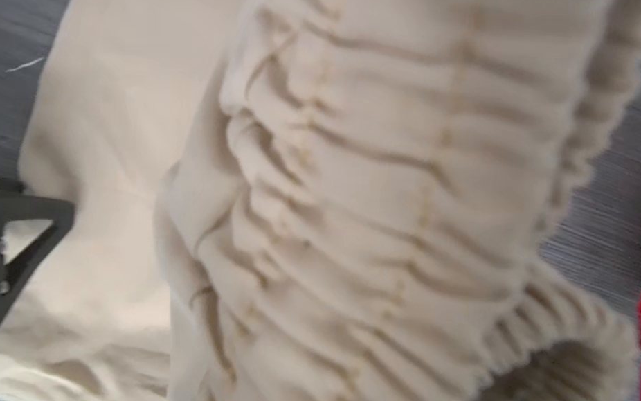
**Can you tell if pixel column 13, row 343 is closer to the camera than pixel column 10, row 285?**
no

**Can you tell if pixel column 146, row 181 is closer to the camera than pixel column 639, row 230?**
yes

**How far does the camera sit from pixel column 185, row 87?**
Around 301 mm.

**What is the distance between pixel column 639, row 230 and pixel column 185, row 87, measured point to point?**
Just about 358 mm.

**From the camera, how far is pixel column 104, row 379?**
Looks like 295 mm.

